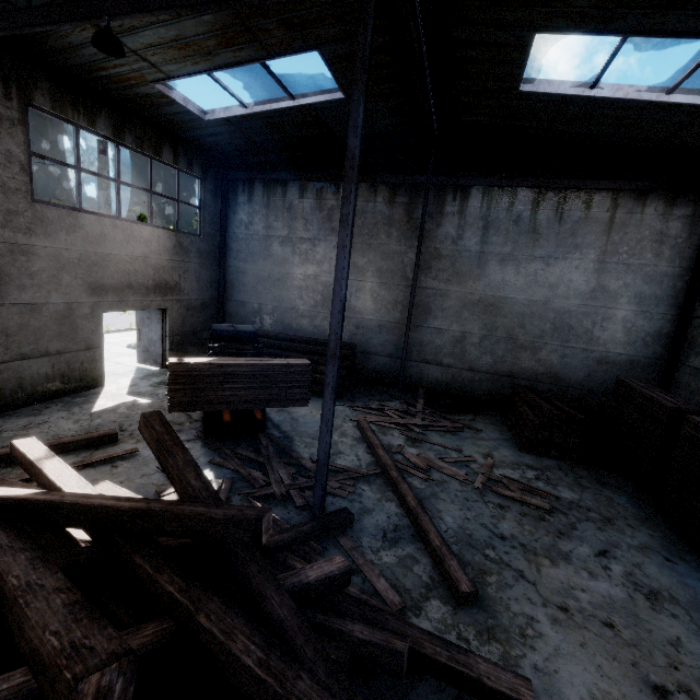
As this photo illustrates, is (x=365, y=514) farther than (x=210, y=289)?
No

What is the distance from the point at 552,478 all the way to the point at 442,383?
523 centimetres

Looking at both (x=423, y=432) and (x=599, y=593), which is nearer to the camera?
(x=599, y=593)

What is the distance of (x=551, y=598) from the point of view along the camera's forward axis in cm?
466

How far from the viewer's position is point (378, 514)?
5969 mm

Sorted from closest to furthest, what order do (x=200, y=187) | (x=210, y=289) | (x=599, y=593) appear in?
1. (x=599, y=593)
2. (x=200, y=187)
3. (x=210, y=289)

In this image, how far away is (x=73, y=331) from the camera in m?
9.29

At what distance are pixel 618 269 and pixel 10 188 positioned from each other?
15745mm

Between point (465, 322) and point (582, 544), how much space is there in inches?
297

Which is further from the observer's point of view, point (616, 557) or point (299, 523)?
point (616, 557)

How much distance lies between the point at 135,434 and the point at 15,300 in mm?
4147

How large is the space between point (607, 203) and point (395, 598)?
11.9 metres

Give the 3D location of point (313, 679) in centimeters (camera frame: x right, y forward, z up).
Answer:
(-24, 229, -215)

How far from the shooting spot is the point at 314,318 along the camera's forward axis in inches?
539

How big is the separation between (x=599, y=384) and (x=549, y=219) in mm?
5465

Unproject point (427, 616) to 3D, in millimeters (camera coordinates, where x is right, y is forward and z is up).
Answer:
(929, 4215, -3207)

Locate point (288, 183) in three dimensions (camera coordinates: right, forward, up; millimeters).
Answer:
(-2320, 13141, 6262)

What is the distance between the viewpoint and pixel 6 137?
24.1 feet

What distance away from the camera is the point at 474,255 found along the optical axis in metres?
11.7

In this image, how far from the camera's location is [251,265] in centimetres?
1414

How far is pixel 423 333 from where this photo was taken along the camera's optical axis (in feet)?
41.2

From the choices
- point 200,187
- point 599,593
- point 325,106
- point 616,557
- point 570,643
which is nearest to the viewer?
point 570,643

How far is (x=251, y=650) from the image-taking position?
241 cm
